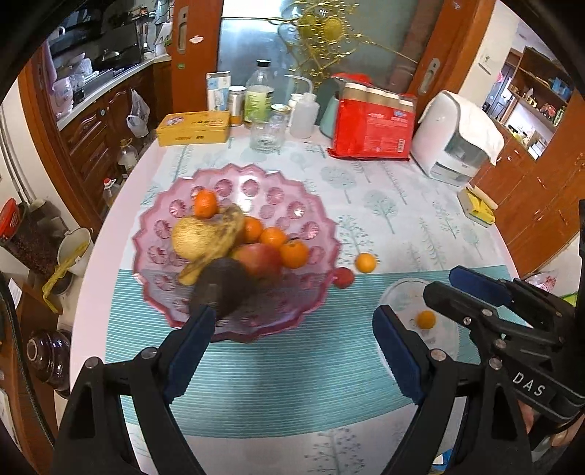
**Question:** In physical terms, which is narrower: the small orange at (295,251) or the red package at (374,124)?
**Answer:** The small orange

**Question:** If the robot picked up the small red fruit at (344,277) and carried it to the red package, would that object end up farther from the camera or closer to it than where it started?
**Answer:** Farther

**Question:** If the robot picked up the small red fruit at (344,277) and carried it over to the pink fruit bowl at (279,201), would it move up or down in the image?
**Answer:** Up

**Question:** Is the red package sitting left or right of the pink fruit bowl at (279,201) in the photo?
**Answer:** Right

**Question:** camera-relative depth of the red package versus the small orange at (295,251): closer or farther?
**Answer:** Farther

